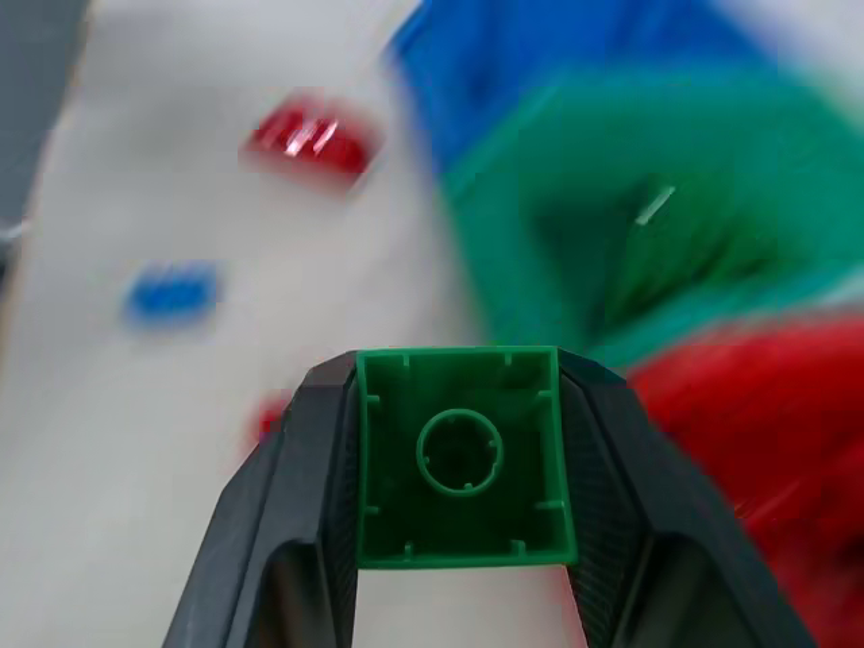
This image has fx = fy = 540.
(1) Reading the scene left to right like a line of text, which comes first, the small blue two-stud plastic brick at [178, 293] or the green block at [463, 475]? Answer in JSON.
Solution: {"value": "the small blue two-stud plastic brick"}
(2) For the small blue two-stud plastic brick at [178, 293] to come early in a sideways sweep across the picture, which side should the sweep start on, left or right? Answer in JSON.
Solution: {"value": "left"}
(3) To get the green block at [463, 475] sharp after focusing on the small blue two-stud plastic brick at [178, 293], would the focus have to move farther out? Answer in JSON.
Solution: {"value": "no"}
